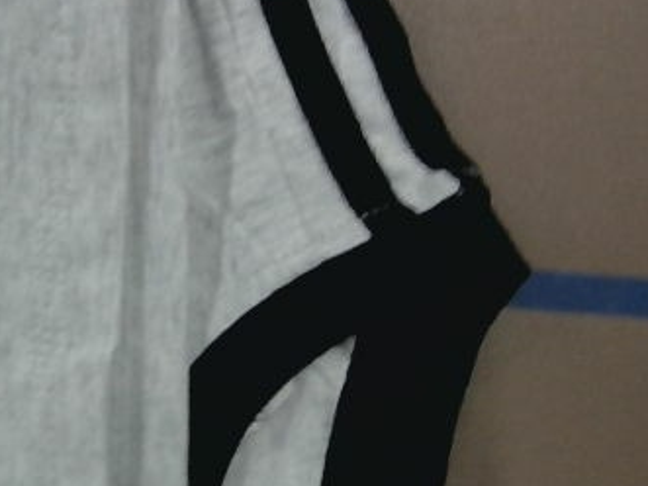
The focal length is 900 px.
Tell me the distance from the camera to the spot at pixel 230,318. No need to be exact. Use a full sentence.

The range from the camera to the spot at pixel 230,318 is 21 centimetres.

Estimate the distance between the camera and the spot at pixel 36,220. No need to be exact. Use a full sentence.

From the look of it, the spot at pixel 36,220 is 20 centimetres from the camera.

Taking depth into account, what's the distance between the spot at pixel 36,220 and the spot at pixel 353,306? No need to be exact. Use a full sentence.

The spot at pixel 353,306 lies at a distance from the spot at pixel 36,220 of about 8 centimetres.

